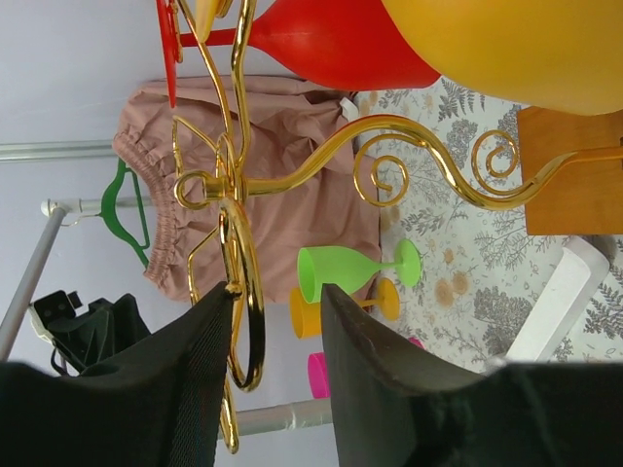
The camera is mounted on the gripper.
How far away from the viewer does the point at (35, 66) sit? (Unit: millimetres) 574
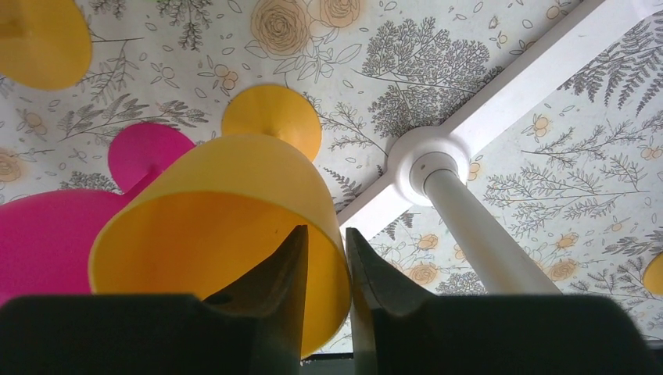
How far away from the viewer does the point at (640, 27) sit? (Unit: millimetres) 237
